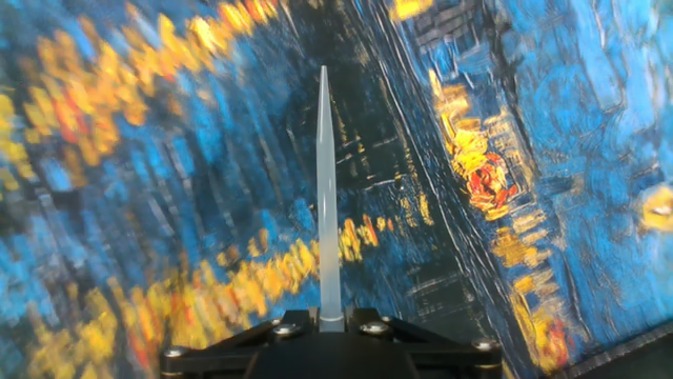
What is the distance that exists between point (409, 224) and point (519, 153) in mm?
72

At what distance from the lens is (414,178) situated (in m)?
0.267

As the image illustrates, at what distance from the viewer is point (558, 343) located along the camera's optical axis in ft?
0.907

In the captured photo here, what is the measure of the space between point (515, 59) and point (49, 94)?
260 millimetres

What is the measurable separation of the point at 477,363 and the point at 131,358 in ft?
0.838

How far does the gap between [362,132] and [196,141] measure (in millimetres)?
95

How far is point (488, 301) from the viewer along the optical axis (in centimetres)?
27.5

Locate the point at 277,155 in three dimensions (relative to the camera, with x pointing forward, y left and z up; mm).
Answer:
(269, 36, 17)

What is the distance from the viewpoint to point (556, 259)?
10.60 inches

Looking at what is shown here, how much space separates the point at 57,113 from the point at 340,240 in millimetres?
178

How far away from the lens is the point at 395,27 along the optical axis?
253 millimetres

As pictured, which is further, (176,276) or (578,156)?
(176,276)

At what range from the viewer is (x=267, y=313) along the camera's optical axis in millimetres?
287

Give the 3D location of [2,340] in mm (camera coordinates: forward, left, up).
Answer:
(305, 217, -100)

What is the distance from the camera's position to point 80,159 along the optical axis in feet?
0.915

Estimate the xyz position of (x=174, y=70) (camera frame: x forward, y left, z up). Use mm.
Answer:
(265, 92, 64)

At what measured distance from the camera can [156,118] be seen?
271 mm

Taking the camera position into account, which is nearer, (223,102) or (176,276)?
(223,102)

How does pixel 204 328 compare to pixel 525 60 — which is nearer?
pixel 525 60

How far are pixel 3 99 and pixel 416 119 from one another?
23.8 cm

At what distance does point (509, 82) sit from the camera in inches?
10.00
